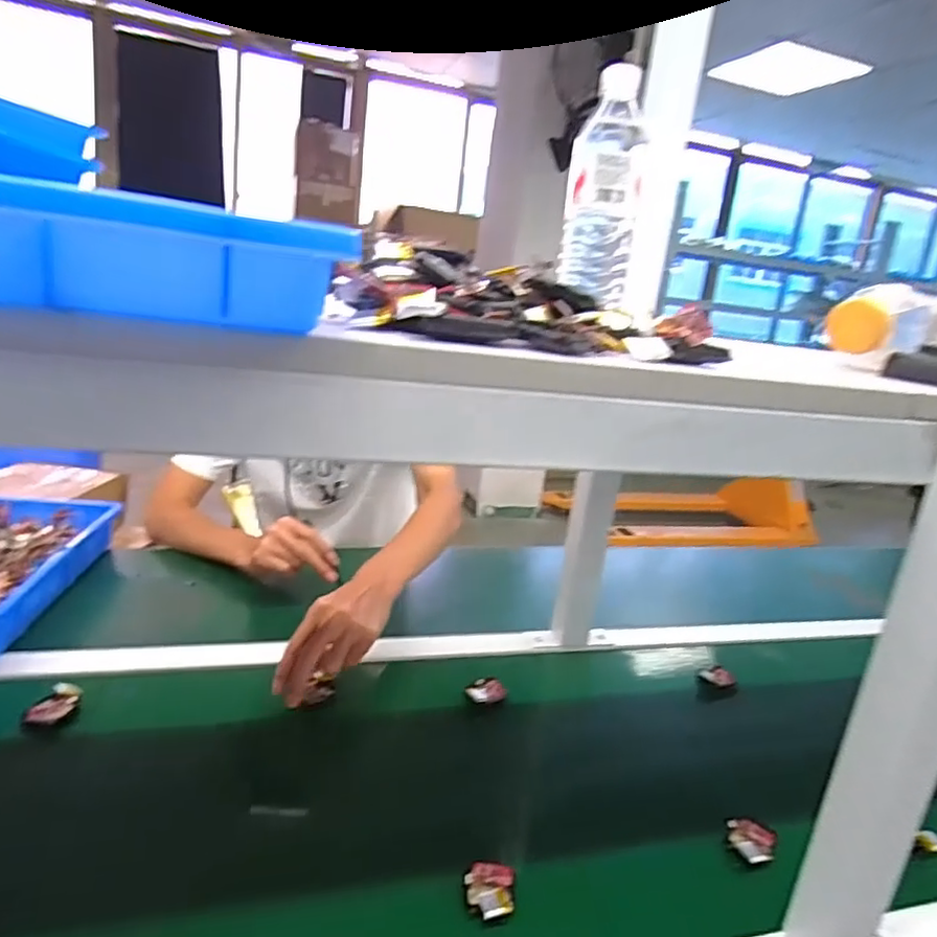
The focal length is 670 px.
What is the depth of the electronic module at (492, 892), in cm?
50.9
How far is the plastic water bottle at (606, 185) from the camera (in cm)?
60.7
